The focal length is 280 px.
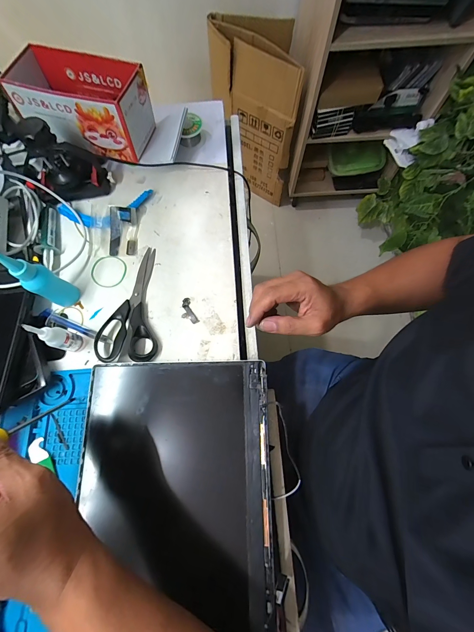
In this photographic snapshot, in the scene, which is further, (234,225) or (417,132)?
(417,132)

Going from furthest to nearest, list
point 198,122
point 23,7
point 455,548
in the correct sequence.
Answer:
point 23,7 → point 198,122 → point 455,548

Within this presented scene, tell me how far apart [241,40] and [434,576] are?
4.110 ft

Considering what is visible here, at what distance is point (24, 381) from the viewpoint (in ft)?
1.14

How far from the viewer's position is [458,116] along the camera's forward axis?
0.75 metres

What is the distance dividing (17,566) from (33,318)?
305mm

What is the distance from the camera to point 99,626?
0.20m

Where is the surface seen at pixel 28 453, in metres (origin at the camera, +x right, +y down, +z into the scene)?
(-0.255, 0.168, 0.340)

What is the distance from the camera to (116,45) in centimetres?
106.2

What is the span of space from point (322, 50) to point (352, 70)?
197 millimetres

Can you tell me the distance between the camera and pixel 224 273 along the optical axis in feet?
1.36

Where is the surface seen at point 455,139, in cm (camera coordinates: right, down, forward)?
(60.7, -49.0, 77.3)

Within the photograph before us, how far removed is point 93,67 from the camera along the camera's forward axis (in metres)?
0.43

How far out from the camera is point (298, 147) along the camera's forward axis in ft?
3.29

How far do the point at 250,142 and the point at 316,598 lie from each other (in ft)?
4.35

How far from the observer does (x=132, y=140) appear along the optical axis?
428 millimetres

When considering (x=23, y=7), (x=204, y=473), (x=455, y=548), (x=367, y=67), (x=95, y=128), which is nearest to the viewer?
(x=455, y=548)

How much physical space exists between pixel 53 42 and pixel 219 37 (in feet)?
2.17

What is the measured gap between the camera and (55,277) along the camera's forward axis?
37.2 centimetres

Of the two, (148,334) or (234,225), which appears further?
(234,225)

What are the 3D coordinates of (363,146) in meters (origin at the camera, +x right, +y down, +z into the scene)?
(0.461, -0.620, 1.015)

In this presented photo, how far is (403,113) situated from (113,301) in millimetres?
1065

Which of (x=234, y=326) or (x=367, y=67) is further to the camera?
(x=367, y=67)
